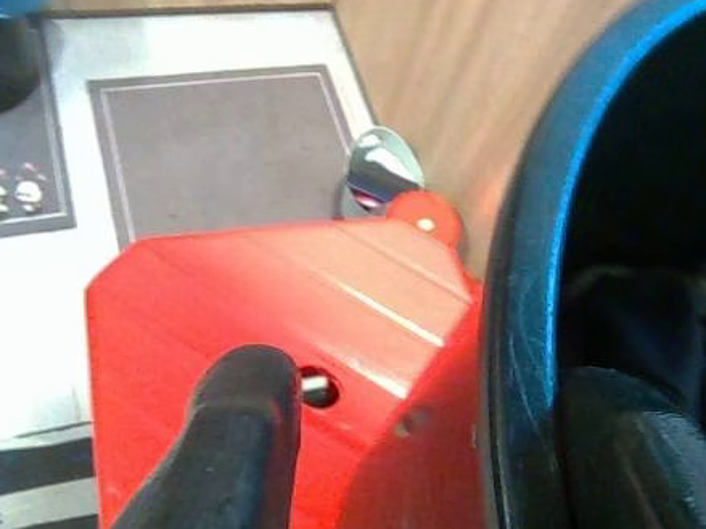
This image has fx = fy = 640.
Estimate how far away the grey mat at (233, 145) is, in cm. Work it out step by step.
True size ≈ 41.7 cm
Endpoints: (104, 164), (347, 129)
Size in pixels = √((347 − 104)² + (164 − 129)²) = 246 px
Distance = focal length × true size / size in pixels = 640 × 41.7 / 246 = 108.5 cm
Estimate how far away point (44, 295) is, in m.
0.93
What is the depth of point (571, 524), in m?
0.08
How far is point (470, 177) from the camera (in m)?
0.90
